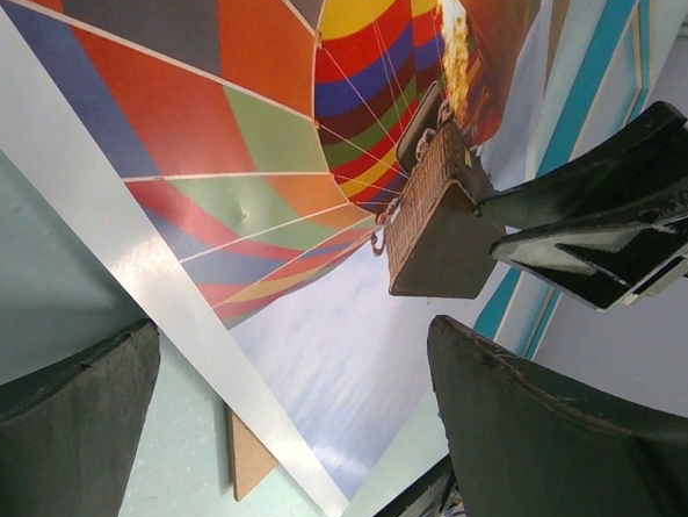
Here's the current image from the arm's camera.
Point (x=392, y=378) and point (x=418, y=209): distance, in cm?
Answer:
12.4 cm
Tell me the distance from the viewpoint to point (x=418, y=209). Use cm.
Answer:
26.9 cm
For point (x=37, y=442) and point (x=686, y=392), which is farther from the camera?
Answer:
point (x=686, y=392)
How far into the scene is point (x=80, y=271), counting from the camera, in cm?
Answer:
11.7 cm
